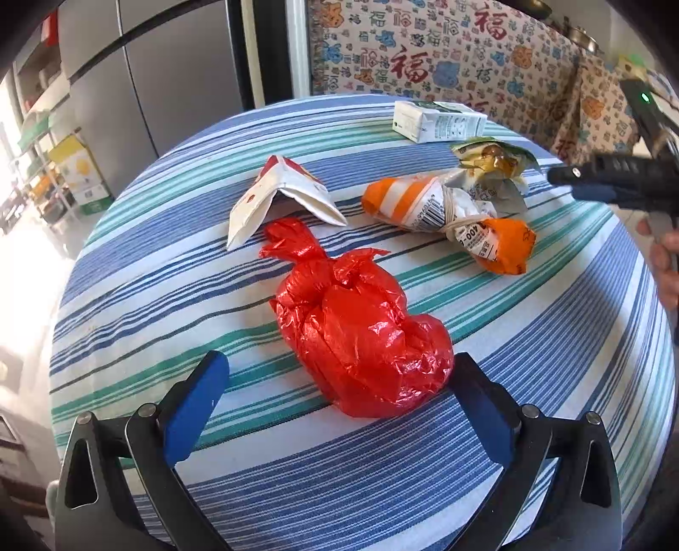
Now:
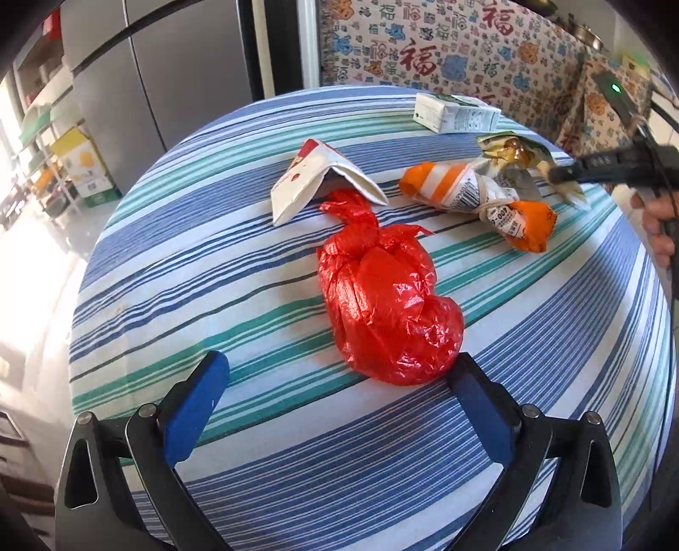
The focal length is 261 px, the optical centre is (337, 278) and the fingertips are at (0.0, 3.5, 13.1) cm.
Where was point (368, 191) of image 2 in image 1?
[324, 212]
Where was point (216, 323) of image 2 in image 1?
[168, 348]
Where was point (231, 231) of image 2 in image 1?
[189, 255]
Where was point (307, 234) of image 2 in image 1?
[258, 259]
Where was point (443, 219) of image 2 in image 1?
[407, 238]
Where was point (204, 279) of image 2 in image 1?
[160, 304]
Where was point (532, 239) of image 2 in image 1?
[506, 261]
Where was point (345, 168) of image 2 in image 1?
[294, 190]
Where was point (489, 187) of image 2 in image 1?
[459, 203]
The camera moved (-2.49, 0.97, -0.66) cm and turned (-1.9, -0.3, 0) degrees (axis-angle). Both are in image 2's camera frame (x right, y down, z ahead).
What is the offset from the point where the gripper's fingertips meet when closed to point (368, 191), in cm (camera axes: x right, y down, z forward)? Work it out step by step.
Same point in image 1: (324, 212)
Lens distortion: small
Without the rotation = (324, 212) rotated by (1.9, 0.3, 0) degrees = (325, 203)
Shift in x = 325 - 368 = -43 px
Pixels from centre = 325 - 337 = -12 px
Depth = (focal length * move right - pixels from centre * move ahead) / shift = (261 * (-2.49) - (-12) * (-0.66)) / (-43) = (-649.89 - 7.92) / (-43) = -657.81 / (-43) = 15.3 cm
Right of the camera: about 1.9 cm
Down from the camera: about -5.3 cm
Offset = (right, down, depth) - fingertips = (1.9, -5.3, 15.3) - (0.0, 3.5, 13.1) = (1.9, -8.8, 2.2) cm
Between the fingers? no
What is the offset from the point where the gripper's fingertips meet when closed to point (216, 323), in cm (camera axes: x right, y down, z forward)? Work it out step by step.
Same point in image 1: (168, 348)
Lens distortion: too large to triangulate
Depth: about 11.3 cm
Right of the camera: about -5.8 cm
Down from the camera: about 2.2 cm
Offset = (right, down, depth) - fingertips = (-5.8, 2.2, 11.3) - (0.0, 3.5, 13.1) = (-5.8, -1.3, -1.8) cm
Between the fingers? no
